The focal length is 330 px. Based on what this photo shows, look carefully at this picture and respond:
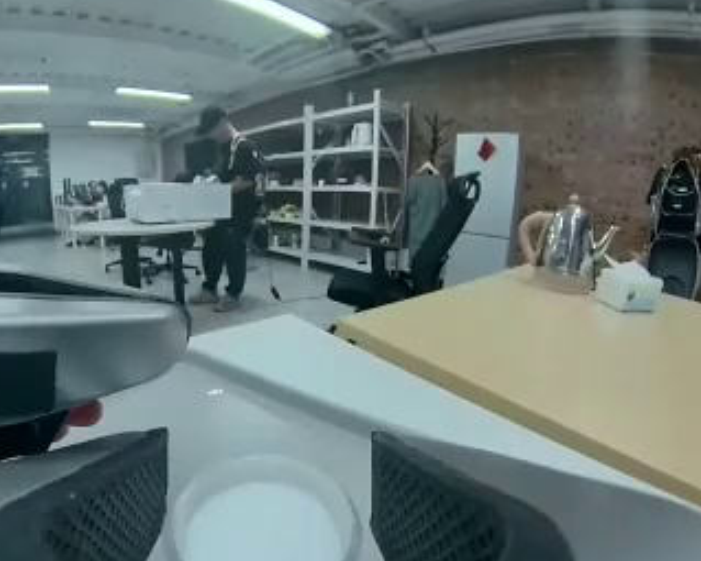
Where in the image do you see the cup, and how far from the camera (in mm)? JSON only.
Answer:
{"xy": [264, 559], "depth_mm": 139}

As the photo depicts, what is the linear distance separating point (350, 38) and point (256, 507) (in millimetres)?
4246

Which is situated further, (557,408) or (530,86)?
(530,86)

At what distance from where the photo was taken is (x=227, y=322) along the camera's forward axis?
7.487ft

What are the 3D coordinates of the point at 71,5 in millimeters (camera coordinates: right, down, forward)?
(-2435, -2662, 1830)

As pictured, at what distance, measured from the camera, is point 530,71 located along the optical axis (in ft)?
9.12

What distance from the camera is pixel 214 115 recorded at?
2.02 meters

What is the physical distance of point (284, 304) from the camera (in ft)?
9.16

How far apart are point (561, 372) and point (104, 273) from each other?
4.18 meters

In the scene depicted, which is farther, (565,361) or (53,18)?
(53,18)

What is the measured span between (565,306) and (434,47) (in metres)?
3.33

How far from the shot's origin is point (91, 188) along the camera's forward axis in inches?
169.59

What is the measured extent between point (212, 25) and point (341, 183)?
7.697 ft

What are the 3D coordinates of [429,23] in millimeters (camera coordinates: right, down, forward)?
(986, -2716, 3116)

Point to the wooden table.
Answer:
(638, 383)

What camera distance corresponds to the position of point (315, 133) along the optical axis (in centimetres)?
415.2

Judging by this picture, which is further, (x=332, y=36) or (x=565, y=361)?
(x=332, y=36)

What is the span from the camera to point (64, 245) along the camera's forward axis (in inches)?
171.25

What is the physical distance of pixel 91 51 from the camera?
275.3cm
